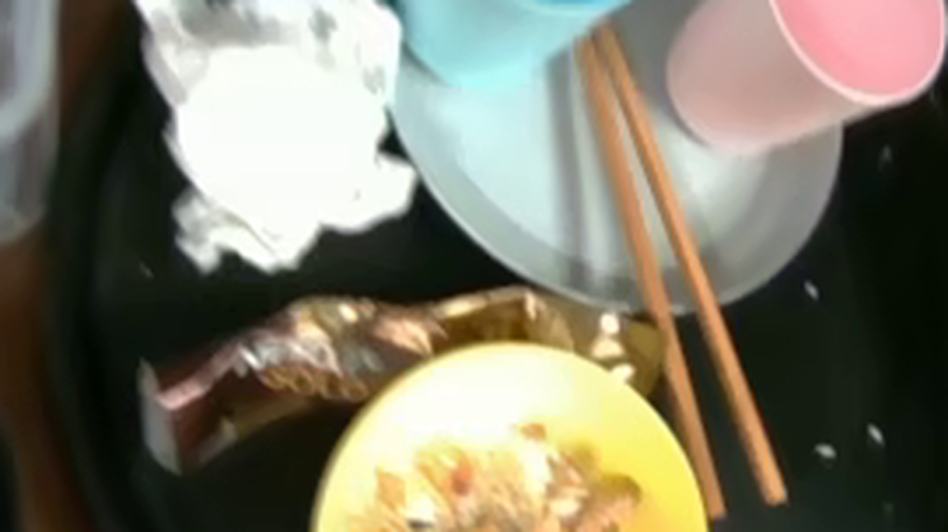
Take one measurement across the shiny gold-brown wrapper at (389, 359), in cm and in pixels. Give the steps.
True size: about 14.8 cm
Opposite edges: (146, 402), (625, 318)
Apparent size = sqrt((625 - 146)^2 + (402 - 318)^2) = 486 px
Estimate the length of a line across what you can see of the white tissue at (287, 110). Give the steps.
True size: about 6.0 cm
Opposite edges: (174, 121), (387, 101)
Apparent size = sqrt((387 - 174)^2 + (121 - 101)^2) = 214 px
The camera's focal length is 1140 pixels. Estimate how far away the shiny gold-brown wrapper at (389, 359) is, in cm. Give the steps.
Distance = focal length * true size / apparent size = 1140 * 14.8 / 486 = 34.7 cm
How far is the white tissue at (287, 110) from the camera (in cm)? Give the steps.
Distance = focal length * true size / apparent size = 1140 * 6.0 / 214 = 32.0 cm
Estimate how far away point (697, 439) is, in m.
0.38
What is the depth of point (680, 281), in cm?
40.7
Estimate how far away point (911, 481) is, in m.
0.45
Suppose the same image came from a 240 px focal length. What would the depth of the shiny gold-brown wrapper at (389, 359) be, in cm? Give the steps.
Distance = focal length * true size / apparent size = 240 * 14.8 / 486 = 7.3 cm
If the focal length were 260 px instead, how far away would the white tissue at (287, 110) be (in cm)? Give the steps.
Distance = focal length * true size / apparent size = 260 * 6.0 / 214 = 7.3 cm
